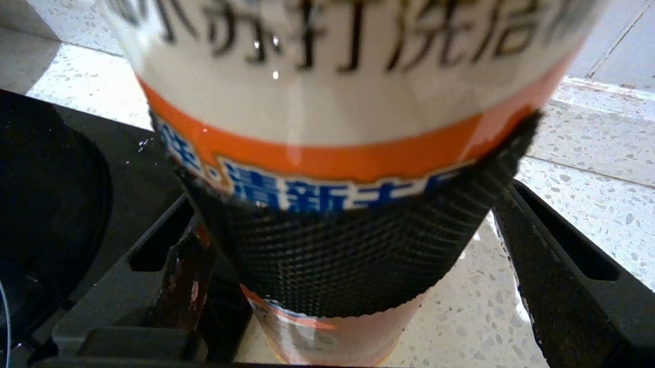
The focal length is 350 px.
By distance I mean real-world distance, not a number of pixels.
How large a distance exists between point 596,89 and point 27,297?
284 millimetres

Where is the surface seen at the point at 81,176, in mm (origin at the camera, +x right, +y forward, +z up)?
(-130, 184, 4)

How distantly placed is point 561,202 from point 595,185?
24 mm

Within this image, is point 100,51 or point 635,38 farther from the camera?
point 100,51

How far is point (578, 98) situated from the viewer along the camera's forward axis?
0.575 ft

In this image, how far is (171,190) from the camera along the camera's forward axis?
181 millimetres

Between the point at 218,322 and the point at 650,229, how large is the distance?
212mm

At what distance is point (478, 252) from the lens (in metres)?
0.165

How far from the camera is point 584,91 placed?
17.6cm

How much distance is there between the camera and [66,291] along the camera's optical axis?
151mm

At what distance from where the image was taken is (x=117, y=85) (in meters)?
0.227

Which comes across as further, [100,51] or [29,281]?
[100,51]

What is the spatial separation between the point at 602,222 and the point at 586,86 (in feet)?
0.229

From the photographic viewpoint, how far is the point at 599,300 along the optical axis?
0.074 m

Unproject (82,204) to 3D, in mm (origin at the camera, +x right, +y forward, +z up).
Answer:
(-123, 174, -10)

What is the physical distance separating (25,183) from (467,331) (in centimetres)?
22.8

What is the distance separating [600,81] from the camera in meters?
0.174

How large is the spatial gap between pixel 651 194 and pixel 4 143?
1.155ft

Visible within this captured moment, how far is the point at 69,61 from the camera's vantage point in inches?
9.45

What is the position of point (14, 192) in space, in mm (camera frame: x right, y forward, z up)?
(-159, 177, -4)

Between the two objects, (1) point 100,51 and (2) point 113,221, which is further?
(1) point 100,51
